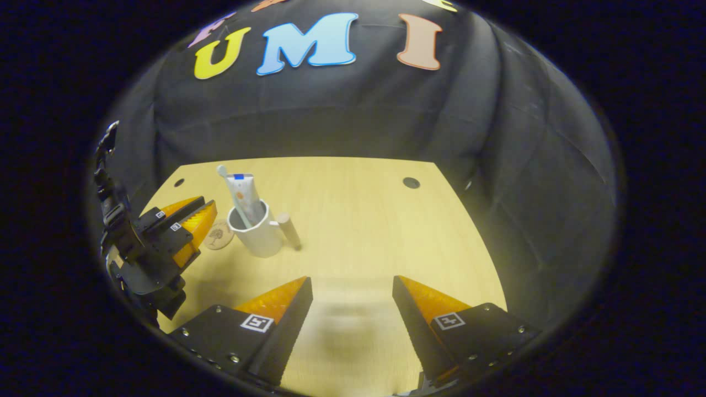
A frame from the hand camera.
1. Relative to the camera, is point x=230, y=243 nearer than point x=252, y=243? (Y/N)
N
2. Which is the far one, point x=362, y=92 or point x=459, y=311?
Point x=362, y=92
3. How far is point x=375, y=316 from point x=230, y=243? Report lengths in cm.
33.8 cm
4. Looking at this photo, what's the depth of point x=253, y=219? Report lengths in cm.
27.3 cm
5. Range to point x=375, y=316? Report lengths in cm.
23.2 cm
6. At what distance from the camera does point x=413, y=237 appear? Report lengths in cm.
35.5 cm
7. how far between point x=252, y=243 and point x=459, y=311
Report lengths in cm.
29.7 cm
